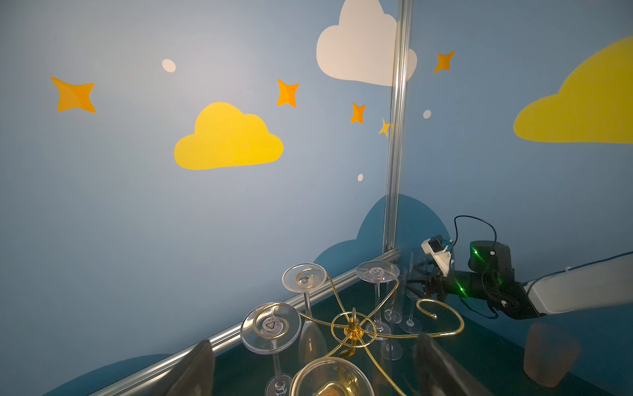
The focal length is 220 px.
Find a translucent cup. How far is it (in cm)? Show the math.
Pixel: (548, 353)
Edges: (530, 378), (562, 330)
Span in pixels = √((562 - 530)² + (378 - 330)²) = 58 px
Actual span ≈ 12.8 cm
Distance = focal length × actual span / span in pixels = 220 × 12.8 / 58 = 48.6 cm
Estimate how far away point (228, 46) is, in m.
0.446
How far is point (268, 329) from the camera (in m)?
0.255
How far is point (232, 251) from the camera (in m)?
0.566
